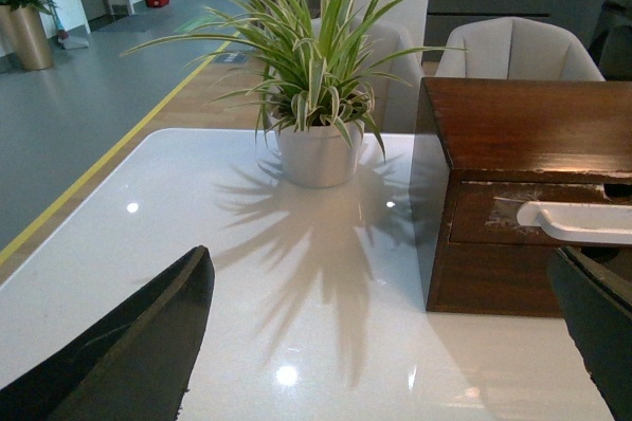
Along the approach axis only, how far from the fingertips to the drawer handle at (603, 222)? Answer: 25.6 cm
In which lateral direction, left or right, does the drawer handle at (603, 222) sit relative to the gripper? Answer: right
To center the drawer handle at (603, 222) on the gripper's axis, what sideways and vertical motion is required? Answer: right 25.4 cm, down 18.0 cm
